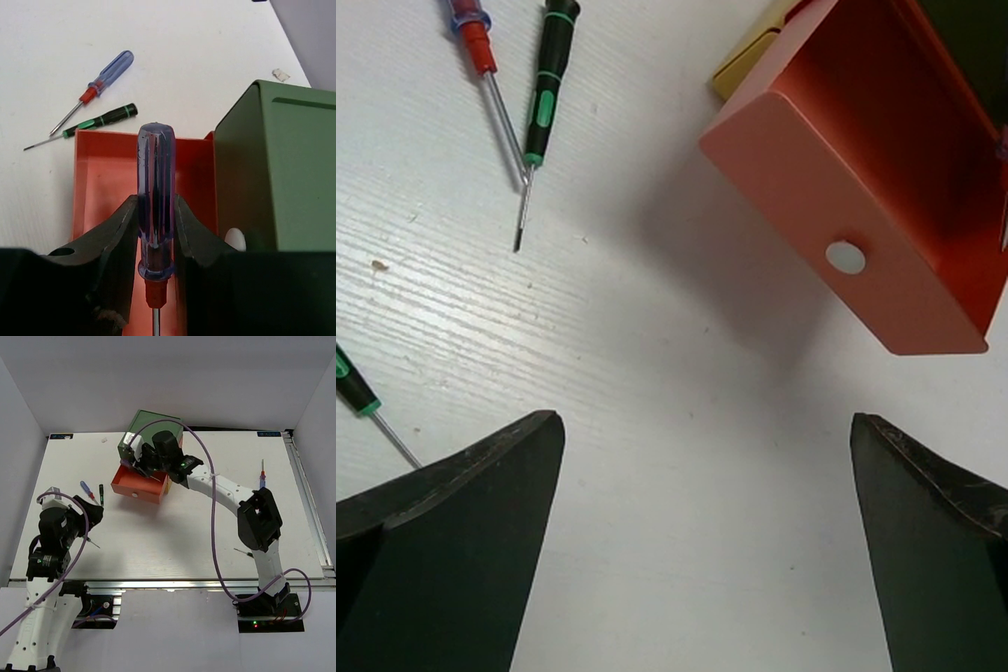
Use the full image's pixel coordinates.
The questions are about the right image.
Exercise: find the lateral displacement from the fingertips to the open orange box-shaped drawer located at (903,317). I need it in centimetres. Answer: Probably 10.3 cm to the right.
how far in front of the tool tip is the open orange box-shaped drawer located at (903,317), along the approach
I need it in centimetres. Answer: Still 14.6 cm.
